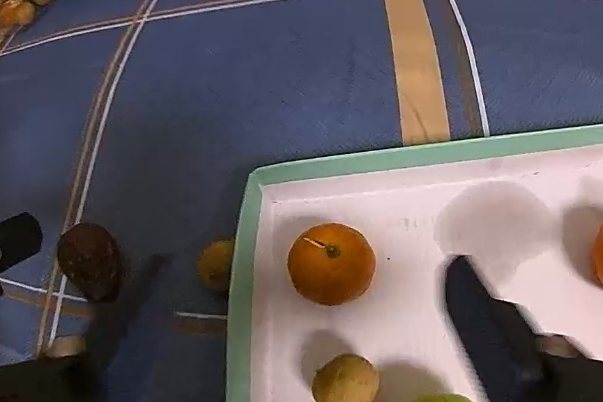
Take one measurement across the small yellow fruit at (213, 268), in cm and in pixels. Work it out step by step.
Actual size ≈ 2.3 cm
Opposite edges: (211, 290), (217, 240)
Size in pixels = sqrt((217 - 211)^2 + (290 - 240)^2) = 50 px
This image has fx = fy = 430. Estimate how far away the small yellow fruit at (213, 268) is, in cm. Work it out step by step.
Distance = focal length * actual size / size in pixels = 430 * 2.3 / 50 = 19.8 cm
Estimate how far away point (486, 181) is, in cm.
19.7
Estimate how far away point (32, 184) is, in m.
0.254
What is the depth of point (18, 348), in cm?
19.0
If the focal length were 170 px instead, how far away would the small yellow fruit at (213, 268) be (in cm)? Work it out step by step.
Distance = focal length * actual size / size in pixels = 170 * 2.3 / 50 = 7.8 cm
